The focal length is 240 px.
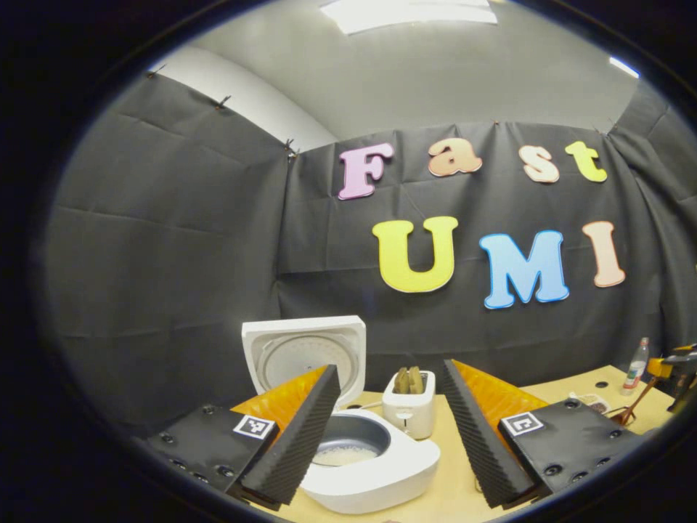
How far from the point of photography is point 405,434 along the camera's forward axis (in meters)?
0.323

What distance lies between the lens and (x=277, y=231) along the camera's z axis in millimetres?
1194

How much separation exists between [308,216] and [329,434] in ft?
3.435

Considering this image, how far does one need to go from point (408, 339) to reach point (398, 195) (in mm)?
683

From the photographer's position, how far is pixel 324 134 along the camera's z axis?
2.782 m

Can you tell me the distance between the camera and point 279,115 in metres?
2.044

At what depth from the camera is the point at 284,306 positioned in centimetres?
110.7

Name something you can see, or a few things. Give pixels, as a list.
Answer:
- pot (348, 439)

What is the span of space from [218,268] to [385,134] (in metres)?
1.092

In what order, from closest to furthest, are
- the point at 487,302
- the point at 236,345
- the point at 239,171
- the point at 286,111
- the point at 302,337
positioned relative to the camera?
the point at 302,337, the point at 487,302, the point at 236,345, the point at 239,171, the point at 286,111

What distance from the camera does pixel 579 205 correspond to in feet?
1.732

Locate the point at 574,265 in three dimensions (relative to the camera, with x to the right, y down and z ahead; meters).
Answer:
(0.798, 0.013, 0.530)

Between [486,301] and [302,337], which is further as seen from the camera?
[486,301]

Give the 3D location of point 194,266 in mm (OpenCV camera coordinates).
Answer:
(-596, 17, 748)

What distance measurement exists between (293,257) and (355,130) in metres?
2.647

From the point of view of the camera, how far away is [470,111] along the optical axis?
1886 millimetres

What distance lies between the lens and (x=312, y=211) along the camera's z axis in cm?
115.3

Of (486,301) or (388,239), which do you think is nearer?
(486,301)
